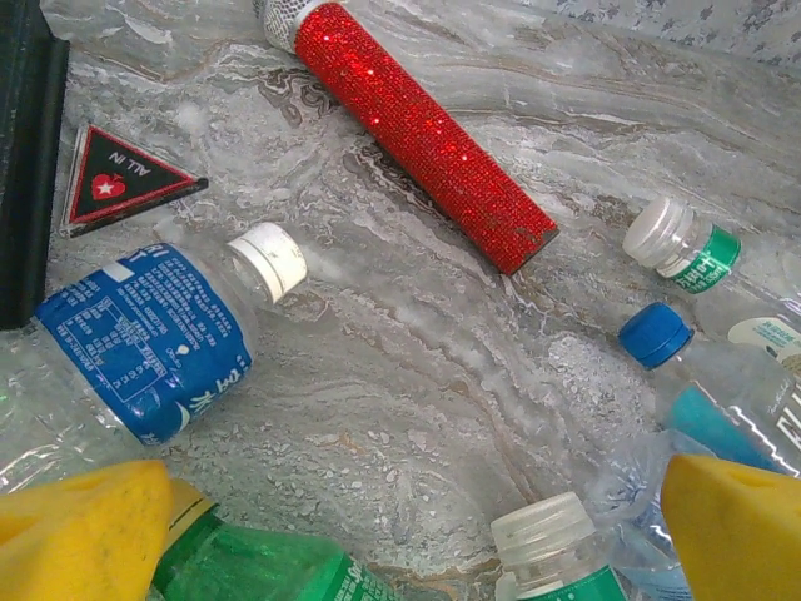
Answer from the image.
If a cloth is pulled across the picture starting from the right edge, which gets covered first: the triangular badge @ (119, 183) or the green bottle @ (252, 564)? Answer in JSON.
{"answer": "the green bottle"}
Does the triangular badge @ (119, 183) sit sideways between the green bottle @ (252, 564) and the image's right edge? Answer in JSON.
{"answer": "no"}
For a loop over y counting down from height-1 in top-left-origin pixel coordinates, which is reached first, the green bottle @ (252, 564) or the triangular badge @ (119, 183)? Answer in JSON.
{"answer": "the green bottle"}
